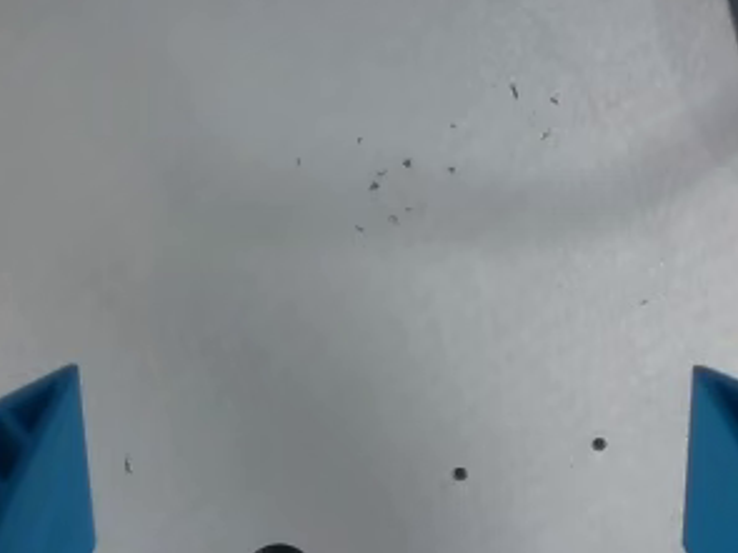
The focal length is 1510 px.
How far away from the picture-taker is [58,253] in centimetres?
36.7

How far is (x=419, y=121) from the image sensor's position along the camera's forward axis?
35.6 centimetres

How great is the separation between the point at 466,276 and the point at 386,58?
57mm

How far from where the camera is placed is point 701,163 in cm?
36.0

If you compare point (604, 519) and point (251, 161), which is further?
point (604, 519)

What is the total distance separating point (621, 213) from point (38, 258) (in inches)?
5.54

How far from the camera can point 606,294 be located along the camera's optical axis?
1.220 feet

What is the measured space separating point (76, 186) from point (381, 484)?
0.356 feet

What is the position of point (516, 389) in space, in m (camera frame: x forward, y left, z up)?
(0.381, -0.037, -0.029)

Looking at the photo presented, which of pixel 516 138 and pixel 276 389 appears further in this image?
pixel 276 389

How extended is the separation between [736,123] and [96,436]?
6.92 inches

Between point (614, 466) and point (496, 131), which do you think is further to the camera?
point (614, 466)

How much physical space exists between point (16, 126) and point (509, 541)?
0.538 ft

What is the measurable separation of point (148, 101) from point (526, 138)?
0.289 ft

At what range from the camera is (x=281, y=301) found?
0.37m

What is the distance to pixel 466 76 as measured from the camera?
352mm

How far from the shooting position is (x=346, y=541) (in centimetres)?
39.7

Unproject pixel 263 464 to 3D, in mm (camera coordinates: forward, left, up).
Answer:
(389, 27, -49)

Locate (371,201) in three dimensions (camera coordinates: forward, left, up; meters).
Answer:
(0.363, -0.001, 0.018)

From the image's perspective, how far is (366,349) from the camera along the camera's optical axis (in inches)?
14.83

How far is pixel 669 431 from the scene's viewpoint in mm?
386
